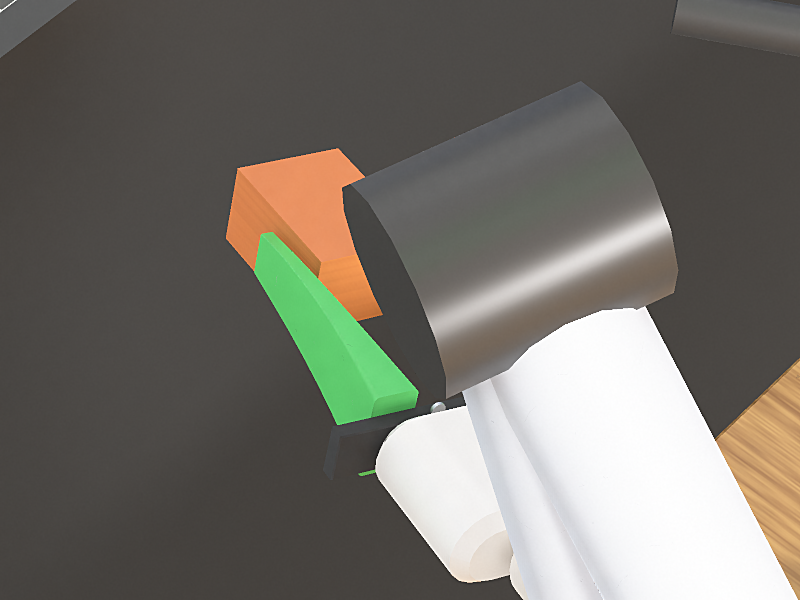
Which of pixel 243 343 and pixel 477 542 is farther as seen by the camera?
pixel 243 343

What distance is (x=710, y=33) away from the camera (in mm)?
1087

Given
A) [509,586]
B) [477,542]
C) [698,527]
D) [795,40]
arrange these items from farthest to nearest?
[509,586], [795,40], [477,542], [698,527]

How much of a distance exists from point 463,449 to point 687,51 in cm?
71.5

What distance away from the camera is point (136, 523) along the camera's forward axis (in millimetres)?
1293

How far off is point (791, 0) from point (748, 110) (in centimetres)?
7.6

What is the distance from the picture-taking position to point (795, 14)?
1.08m

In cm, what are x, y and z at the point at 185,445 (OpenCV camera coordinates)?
(-11.0, 7.4, 128.6)

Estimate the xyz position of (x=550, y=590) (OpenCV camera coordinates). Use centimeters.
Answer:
(3.9, 7.5, 65.2)

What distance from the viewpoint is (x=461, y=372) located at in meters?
0.59

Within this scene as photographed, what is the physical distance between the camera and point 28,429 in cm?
118.1

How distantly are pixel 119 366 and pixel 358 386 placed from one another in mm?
430

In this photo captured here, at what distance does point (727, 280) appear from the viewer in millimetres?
1654

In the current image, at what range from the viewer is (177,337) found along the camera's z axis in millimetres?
1228

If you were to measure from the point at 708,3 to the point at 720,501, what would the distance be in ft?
1.62

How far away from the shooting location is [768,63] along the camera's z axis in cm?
152.7

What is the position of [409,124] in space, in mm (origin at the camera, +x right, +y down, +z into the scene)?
(5, -89, 1275)

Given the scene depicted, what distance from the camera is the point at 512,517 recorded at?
0.65m

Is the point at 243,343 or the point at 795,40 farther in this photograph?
the point at 243,343

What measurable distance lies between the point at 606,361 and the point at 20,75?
19.54 inches

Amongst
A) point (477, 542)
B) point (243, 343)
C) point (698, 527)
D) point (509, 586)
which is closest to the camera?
point (698, 527)

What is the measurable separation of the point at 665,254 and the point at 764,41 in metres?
0.51
